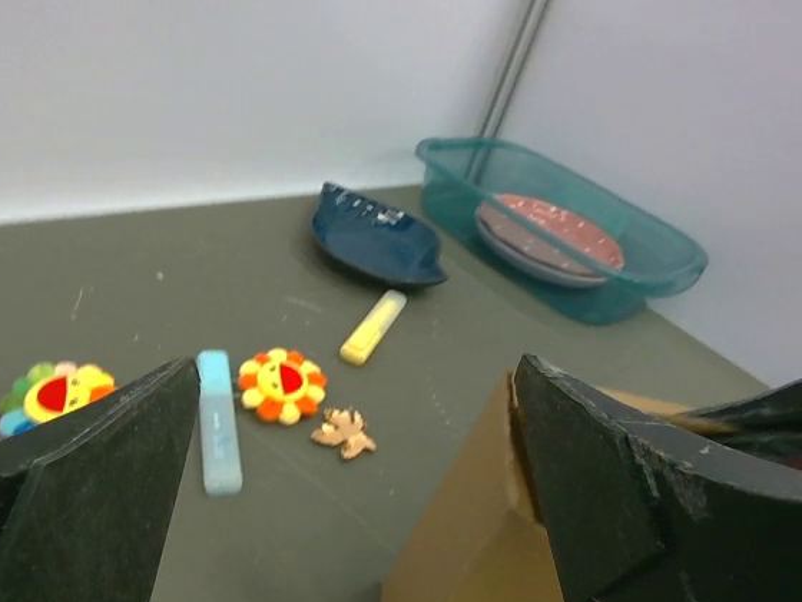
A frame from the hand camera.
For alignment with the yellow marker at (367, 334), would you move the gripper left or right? right
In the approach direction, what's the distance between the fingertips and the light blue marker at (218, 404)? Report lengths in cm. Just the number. 11.3
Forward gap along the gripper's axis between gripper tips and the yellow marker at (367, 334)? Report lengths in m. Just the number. 0.215
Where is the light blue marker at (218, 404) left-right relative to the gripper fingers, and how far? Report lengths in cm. 9.5 left
